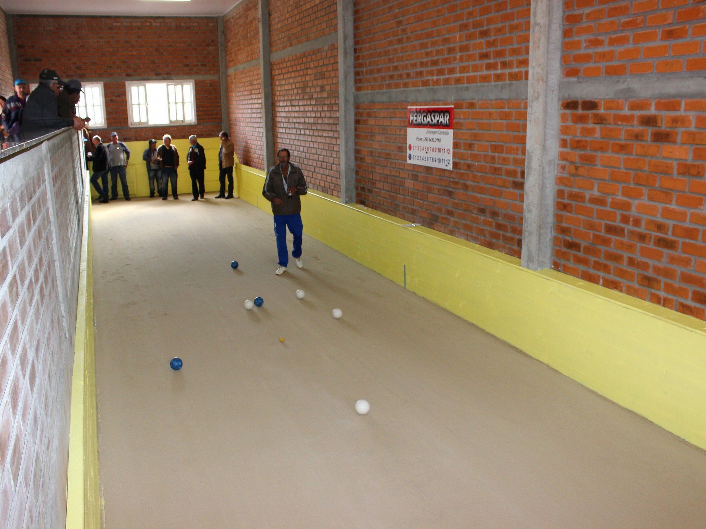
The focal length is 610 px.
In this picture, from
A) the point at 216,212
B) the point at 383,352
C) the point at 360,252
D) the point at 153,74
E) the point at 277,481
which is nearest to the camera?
the point at 277,481

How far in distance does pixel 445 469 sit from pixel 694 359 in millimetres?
1853

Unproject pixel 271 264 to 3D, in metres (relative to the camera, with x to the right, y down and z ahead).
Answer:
(-1.27, 0.01, 9.39)

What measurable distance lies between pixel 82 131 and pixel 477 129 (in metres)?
12.0

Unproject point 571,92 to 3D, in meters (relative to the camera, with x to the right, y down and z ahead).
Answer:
(1.86, -1.46, 5.16)

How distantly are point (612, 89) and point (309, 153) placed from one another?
769cm

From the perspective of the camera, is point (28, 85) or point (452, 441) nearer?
point (452, 441)

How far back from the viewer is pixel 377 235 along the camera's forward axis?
869 cm

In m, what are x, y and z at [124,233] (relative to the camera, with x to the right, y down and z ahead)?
(-4.58, -0.62, 12.11)

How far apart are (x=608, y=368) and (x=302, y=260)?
5.72 m

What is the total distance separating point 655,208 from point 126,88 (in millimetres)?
16344

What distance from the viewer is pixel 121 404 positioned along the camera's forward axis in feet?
16.1

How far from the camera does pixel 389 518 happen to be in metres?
3.50

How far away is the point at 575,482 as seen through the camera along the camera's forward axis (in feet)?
12.4

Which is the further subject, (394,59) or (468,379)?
(394,59)

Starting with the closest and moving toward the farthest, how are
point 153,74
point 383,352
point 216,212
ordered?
point 383,352
point 216,212
point 153,74

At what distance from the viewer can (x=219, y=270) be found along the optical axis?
9072mm

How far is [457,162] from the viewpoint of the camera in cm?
699

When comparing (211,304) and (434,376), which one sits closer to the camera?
(434,376)

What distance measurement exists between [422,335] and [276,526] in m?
3.15

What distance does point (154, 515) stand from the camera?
3550mm

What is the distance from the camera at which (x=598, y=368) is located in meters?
4.89

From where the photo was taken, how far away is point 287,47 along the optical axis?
489 inches
